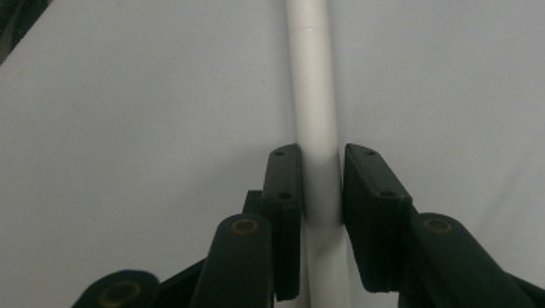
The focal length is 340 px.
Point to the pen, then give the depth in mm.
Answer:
[314, 97], 91 mm

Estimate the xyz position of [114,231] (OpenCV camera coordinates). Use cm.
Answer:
(-4.9, 2.4, 10.7)

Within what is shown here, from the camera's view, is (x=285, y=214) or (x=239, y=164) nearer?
(x=285, y=214)

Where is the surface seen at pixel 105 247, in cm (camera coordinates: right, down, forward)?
(-5.2, 2.9, 10.7)

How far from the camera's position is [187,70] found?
107 millimetres

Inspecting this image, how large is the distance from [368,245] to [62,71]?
0.335 feet

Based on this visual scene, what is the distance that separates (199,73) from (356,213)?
2.58 inches

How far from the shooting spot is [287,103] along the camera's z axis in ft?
0.351

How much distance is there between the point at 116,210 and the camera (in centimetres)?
10.7

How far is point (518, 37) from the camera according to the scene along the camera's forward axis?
0.116m

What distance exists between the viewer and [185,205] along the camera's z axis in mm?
108

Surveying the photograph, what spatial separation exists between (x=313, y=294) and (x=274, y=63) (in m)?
0.071

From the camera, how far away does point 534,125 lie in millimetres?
118

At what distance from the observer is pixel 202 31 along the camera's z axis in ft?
0.353

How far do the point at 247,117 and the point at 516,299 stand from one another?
83 mm

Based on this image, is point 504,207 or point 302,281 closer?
point 302,281

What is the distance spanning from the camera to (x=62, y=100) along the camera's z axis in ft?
0.344
